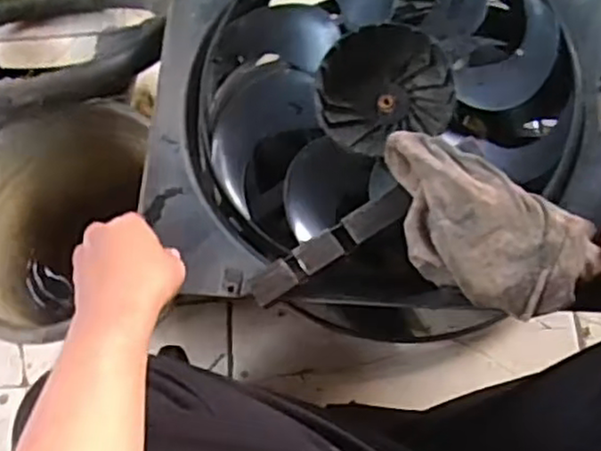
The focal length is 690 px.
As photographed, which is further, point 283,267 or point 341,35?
point 341,35

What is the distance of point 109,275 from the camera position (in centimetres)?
51.7

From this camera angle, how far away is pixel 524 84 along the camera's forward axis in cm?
64.4

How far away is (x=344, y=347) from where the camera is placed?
0.78 metres

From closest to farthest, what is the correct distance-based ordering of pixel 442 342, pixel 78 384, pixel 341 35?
pixel 78 384
pixel 341 35
pixel 442 342

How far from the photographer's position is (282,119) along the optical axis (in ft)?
2.32

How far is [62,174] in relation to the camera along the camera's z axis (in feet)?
2.61

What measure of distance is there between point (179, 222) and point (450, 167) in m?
0.26

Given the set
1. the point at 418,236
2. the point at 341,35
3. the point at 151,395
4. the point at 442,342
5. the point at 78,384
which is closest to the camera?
the point at 78,384

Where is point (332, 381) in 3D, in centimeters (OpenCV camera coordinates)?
(3.6, 17.4, 76.3)

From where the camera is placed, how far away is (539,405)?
1.891ft

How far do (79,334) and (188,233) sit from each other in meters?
0.20

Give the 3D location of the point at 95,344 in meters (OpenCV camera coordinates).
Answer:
(-0.135, 0.080, 0.474)

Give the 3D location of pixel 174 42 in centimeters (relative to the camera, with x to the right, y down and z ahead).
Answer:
(-11.9, -17.7, 71.2)

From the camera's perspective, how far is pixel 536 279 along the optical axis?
0.55 metres

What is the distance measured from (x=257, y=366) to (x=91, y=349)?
0.34 meters

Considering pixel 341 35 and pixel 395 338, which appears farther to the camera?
pixel 395 338

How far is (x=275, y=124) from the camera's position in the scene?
0.71 m

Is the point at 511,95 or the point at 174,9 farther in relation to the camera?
the point at 174,9

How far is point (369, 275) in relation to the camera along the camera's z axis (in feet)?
2.46

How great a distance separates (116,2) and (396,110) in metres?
0.45

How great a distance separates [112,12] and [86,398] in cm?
67.0

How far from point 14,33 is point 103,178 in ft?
0.92
